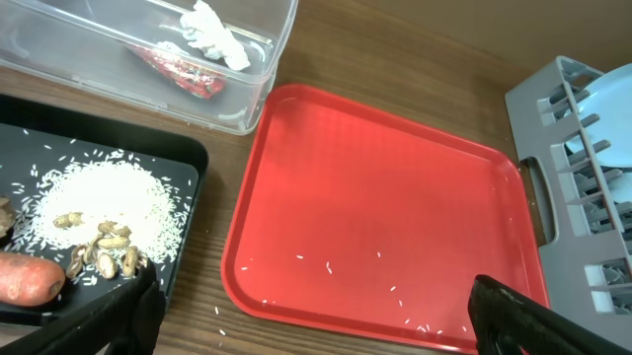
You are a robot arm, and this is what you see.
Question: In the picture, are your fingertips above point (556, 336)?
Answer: Yes.

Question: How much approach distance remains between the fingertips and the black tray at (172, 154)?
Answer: Something like 0.250 m.

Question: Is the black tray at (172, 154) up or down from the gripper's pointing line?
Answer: It's down.

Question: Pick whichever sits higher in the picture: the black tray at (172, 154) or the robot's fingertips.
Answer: In the picture, the black tray at (172, 154) appears higher than the robot's fingertips.

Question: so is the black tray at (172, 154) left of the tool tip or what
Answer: Yes.

